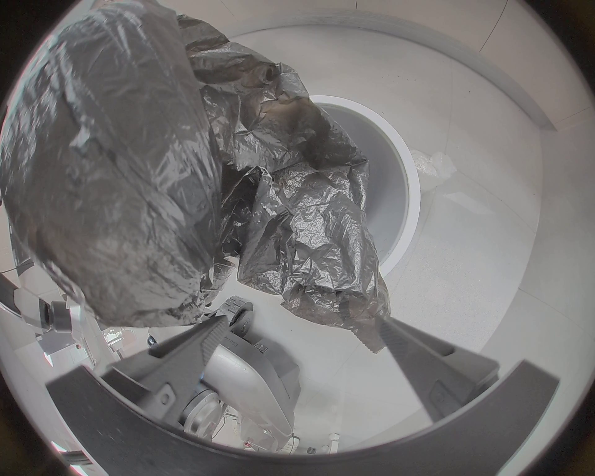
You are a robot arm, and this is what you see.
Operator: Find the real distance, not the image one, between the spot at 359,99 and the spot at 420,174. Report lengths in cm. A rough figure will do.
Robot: 27 centimeters
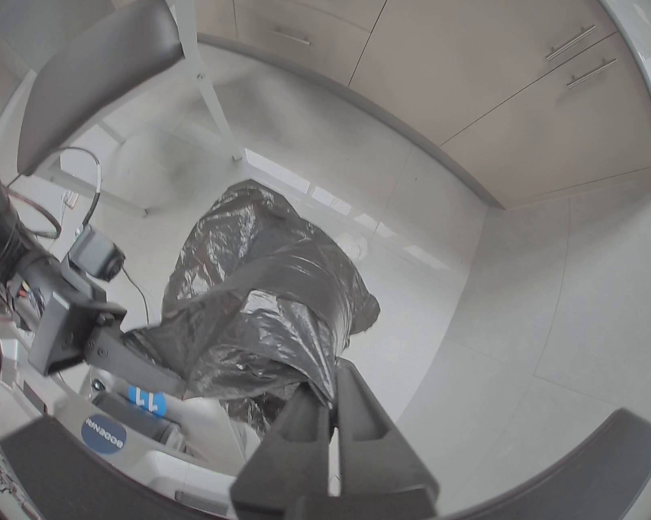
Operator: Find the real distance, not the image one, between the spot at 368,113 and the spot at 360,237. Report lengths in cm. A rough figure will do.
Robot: 50 centimeters
